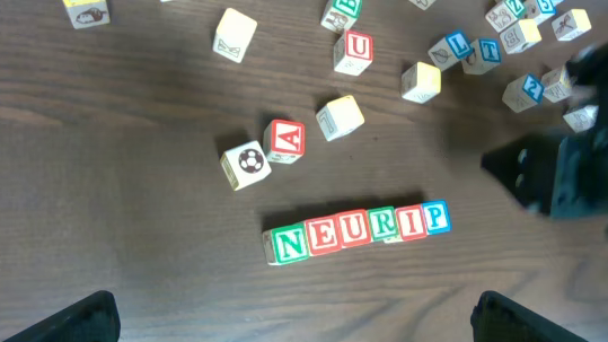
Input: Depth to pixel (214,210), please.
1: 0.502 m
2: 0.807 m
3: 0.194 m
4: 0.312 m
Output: 4
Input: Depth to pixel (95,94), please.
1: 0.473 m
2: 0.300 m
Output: 2
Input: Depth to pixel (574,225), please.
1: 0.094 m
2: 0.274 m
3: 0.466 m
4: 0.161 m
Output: 3
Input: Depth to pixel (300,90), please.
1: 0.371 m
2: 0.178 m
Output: 1
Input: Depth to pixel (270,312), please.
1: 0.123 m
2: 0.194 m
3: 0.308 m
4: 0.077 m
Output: 3
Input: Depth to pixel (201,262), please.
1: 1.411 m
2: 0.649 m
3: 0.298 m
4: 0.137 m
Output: 3
